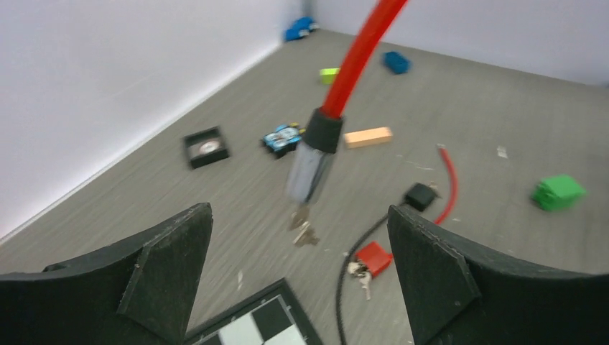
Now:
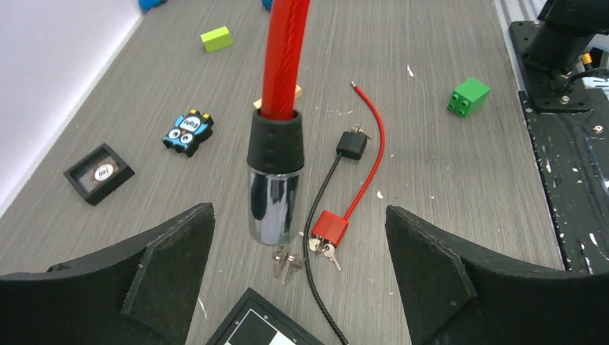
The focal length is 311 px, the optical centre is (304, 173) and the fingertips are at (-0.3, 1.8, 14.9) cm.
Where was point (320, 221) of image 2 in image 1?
[366, 249]
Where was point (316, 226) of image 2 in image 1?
[361, 251]
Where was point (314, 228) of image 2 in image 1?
[358, 253]
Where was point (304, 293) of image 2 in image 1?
[329, 305]
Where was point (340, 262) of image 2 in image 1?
[372, 293]
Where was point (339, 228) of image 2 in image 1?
[381, 261]
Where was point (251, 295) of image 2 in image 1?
[284, 285]
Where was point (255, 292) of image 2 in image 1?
[287, 284]
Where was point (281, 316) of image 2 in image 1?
[302, 314]
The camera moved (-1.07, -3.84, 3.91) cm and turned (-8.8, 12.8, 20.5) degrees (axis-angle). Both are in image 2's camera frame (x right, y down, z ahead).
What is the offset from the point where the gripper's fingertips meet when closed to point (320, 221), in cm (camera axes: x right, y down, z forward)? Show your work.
Same point in image 1: (366, 249)
Lens distortion: small
With the camera's turn undone = (366, 249) rotated by (8.8, -12.8, -20.5) degrees = (310, 186)
Shift in y = 186 - 221 = -35 px
Pixels from centre = 186 - 173 = 13 px
Depth = (focal length × move down - pixels from centre × move ahead) / shift = (311 × (-3.84) - 13 × 3.91) / (-35) = (-1194.24 - 50.83) / (-35) = -1245.07 / (-35) = 35.6 cm
Right of the camera = (x - centre x) × depth / focal length = (320 - 304) × 35.6 / 311 = 1.8 cm
Down from the camera = (y - centre y) × depth / focal length = (221 - 173) × 35.6 / 311 = 5.5 cm
From the fingertips = (right, down, depth) - fingertips = (1.8, 5.5, 35.6) - (-0.3, 1.8, 14.9) = (2.1, 3.7, 20.7) cm
Between the fingers? no
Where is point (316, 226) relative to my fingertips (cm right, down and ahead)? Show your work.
Same point in image 1: (361, 251)
Lens distortion: small
With the camera's turn undone = (361, 251) rotated by (8.8, -12.8, -20.5) degrees = (306, 190)
Shift in y = 190 - 226 = -36 px
Pixels from centre = 190 - 173 = 17 px
Depth = (focal length × move down - pixels from centre × move ahead) / shift = (311 × (-3.84) - 17 × 3.91) / (-36) = (-1194.24 - 66.47) / (-36) = -1260.71 / (-36) = 35.0 cm
Right of the camera = (x - centre x) × depth / focal length = (316 - 304) × 35.0 / 311 = 1.4 cm
Down from the camera = (y - centre y) × depth / focal length = (226 - 173) × 35.0 / 311 = 6.0 cm
From the fingertips = (right, down, depth) - fingertips = (1.4, 6.0, 35.0) - (-0.3, 1.8, 14.9) = (1.7, 4.2, 20.1) cm
Between the fingers? no
